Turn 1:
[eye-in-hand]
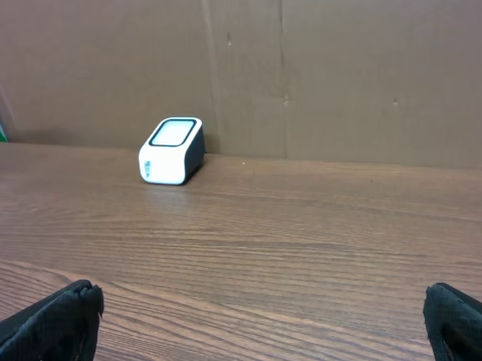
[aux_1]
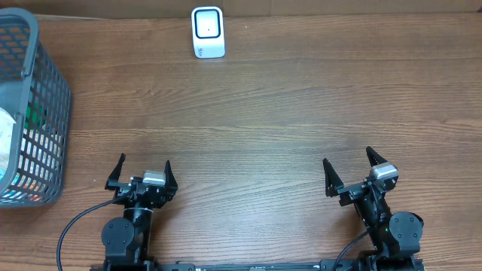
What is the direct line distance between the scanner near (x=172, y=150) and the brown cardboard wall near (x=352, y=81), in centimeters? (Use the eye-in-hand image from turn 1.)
33.1 centimeters

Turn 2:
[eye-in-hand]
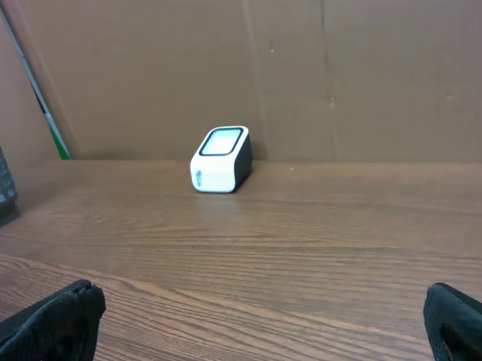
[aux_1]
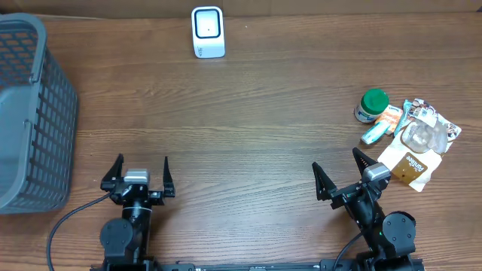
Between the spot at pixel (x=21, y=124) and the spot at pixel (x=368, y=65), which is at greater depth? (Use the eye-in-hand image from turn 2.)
The spot at pixel (x=21, y=124)

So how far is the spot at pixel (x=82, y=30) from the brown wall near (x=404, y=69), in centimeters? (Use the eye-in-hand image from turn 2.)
71.5 centimeters

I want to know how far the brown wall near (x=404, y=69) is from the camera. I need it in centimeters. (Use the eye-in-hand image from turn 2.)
50.7 centimeters

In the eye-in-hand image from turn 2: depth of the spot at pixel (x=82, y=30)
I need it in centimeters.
79.0 centimeters

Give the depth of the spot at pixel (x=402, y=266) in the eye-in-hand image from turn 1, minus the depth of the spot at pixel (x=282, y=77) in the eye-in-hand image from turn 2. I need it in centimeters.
-26.2 centimeters

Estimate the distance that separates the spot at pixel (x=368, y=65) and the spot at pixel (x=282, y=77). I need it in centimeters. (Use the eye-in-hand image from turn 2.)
15.6 centimeters

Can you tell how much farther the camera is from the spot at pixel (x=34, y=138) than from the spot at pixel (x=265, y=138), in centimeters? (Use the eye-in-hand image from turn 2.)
32.0 centimeters

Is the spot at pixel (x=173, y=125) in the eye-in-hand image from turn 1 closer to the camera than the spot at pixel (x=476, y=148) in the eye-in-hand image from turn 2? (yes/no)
No

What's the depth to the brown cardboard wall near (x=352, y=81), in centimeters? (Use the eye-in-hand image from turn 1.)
54.2 centimeters

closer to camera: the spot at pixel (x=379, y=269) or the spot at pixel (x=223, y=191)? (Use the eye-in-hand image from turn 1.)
The spot at pixel (x=379, y=269)

